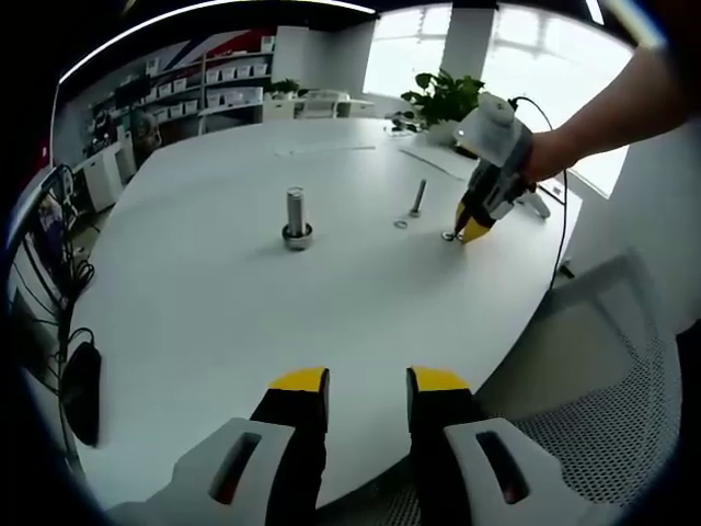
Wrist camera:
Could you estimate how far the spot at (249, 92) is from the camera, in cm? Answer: 225.9 cm
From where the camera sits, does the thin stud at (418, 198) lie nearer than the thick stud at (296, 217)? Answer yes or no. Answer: No
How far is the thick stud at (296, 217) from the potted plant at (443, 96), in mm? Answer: 915 mm
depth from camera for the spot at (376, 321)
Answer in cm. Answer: 20.6 cm
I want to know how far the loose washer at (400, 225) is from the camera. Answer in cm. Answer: 32.7 cm
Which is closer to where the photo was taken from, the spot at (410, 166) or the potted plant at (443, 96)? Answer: The spot at (410, 166)
